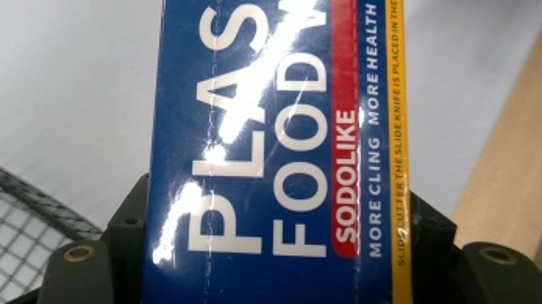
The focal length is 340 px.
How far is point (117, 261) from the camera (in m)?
0.08
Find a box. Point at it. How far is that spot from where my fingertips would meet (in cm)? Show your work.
Where the fingertips would meet: at (260, 193), depth ≈ 11.2 cm
Box: at (277, 296), depth ≈ 7.0 cm
Ahead = object depth − fingertip depth = 7.0 − 11.2 = -4.2 cm
Right of the fingertips ≈ 0.0 cm
Down from the fingertips ≈ 2.1 cm
Total distance = √(ahead² + right² + down²) = √((-4.2)² + 0.0² + 2.1²) = 4.7 cm
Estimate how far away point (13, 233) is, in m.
0.22
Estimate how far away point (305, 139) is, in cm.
7.4
